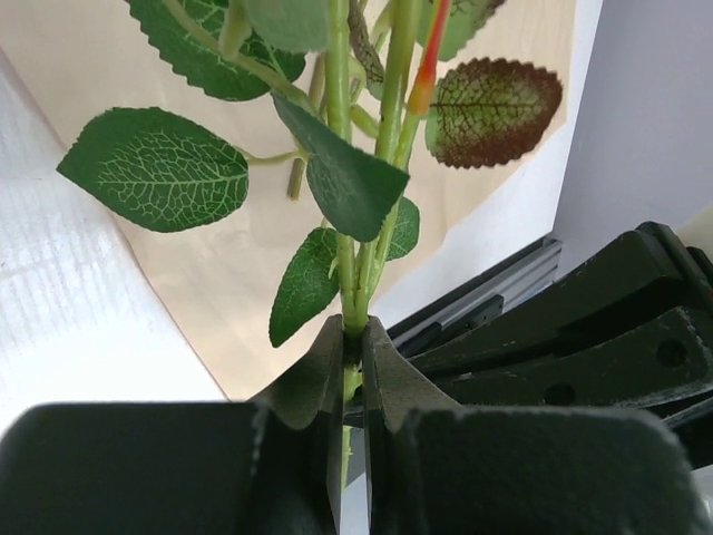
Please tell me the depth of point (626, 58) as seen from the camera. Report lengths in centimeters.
57 cm

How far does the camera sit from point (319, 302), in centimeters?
13 cm

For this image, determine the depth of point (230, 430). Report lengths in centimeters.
3 cm

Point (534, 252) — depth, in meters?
0.67 m

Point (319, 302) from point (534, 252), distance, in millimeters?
611 mm

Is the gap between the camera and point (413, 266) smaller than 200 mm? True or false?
false

